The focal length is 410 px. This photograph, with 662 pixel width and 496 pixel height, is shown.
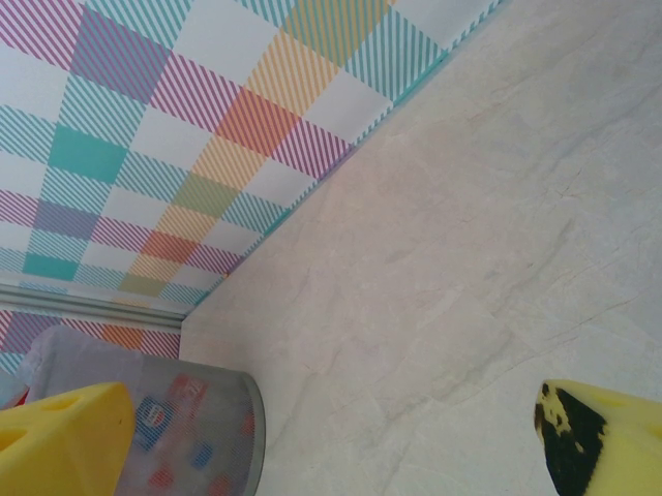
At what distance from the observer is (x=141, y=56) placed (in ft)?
1.49

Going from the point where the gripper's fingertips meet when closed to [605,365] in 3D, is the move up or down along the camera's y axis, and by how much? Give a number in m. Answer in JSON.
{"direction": "down", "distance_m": 0.040}

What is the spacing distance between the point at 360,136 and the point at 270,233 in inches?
9.90

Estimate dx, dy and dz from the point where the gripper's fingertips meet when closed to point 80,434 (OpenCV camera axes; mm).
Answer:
(-48, 0, -17)

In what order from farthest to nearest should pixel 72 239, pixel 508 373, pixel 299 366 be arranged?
1. pixel 72 239
2. pixel 299 366
3. pixel 508 373

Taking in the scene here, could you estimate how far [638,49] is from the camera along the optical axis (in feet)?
0.96

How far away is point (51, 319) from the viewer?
87.2cm

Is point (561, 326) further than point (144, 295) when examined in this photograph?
No

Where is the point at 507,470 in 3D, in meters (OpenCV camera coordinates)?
(0.132, 0.161, 0.293)

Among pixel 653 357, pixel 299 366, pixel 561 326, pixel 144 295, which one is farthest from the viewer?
pixel 144 295

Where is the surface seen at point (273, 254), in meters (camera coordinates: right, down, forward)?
(-0.088, 0.009, 0.684)

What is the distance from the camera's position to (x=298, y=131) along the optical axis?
1.859ft

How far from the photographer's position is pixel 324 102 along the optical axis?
1.738 feet

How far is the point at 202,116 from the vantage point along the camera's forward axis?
1.742ft

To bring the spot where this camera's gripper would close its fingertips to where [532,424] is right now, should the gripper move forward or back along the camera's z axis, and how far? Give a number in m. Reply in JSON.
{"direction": "forward", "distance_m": 0.195}

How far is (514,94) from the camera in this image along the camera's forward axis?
0.37 metres

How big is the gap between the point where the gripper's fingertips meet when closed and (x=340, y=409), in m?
0.39

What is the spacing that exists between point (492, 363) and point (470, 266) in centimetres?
8.6

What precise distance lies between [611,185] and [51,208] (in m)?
0.74

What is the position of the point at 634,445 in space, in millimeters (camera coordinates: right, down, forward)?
(49, 31, 64)

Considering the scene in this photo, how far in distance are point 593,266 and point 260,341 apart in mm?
484

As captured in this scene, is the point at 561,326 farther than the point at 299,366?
No

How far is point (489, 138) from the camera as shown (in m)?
0.38

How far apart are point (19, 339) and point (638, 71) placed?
1051 millimetres

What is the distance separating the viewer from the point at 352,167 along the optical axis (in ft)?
1.83

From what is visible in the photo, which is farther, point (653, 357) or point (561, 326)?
point (561, 326)

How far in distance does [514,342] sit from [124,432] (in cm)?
29.5
